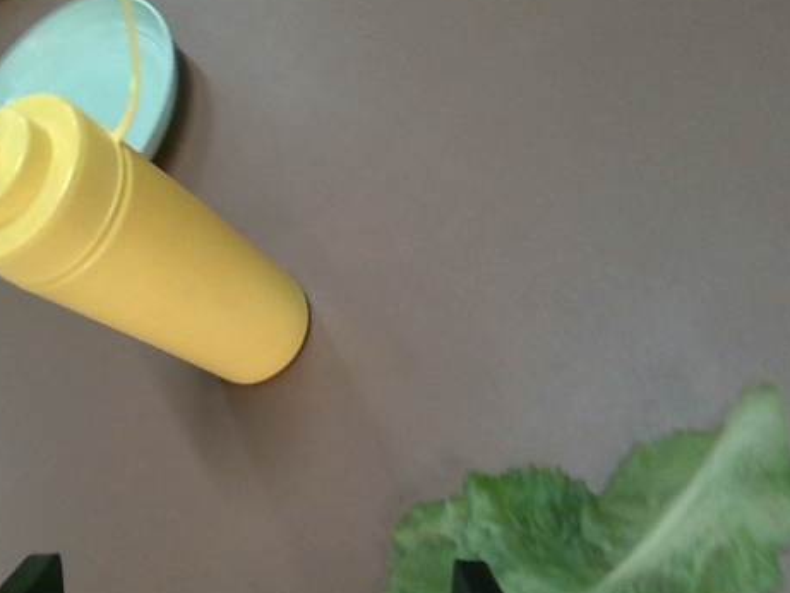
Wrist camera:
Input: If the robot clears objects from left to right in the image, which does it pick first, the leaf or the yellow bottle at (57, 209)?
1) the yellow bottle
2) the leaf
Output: 1
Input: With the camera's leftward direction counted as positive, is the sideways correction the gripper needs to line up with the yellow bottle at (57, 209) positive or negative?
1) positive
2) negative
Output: 1
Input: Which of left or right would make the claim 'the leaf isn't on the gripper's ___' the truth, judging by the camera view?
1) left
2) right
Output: 1
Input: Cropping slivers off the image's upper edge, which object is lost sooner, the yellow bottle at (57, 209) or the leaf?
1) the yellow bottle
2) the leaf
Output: 1
